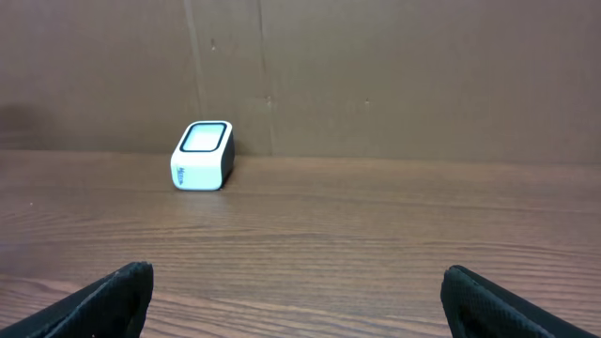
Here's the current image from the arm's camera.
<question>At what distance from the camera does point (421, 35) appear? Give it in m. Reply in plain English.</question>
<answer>Around 0.515 metres.</answer>
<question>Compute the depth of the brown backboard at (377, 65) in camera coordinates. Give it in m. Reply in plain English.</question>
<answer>I'd estimate 0.548 metres.</answer>
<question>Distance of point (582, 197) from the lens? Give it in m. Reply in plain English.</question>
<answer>Roughly 0.465 metres from the viewpoint.</answer>
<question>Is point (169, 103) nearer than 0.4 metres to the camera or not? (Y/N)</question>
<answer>N</answer>
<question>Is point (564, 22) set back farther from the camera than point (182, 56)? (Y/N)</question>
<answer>N</answer>
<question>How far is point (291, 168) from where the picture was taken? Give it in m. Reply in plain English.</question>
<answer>I'd say 0.599 metres.</answer>
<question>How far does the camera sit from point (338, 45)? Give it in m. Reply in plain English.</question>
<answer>Around 0.545 metres.</answer>
